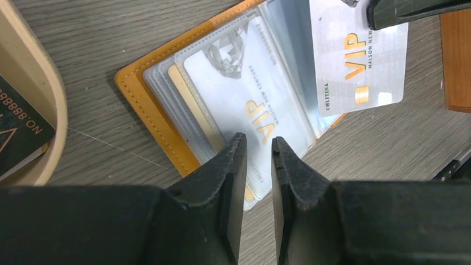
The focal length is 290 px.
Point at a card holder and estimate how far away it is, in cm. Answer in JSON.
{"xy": [163, 83], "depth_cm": 13.2}
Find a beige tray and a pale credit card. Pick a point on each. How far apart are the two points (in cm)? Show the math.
Beige tray: at (13, 52), depth ~ 11.0 cm
Pale credit card: at (360, 53), depth ~ 15.9 cm
Gap across the image ~ 15.1 cm
Depth gap = 15.9 - 11.0 = 4.9 cm
Total distance = sqrt(gap across the image**2 + depth gap**2) = sqrt(15.1**2 + 4.9**2) = 15.9 cm
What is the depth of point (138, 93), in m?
0.14
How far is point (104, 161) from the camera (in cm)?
13.5
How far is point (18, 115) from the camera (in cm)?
10.3
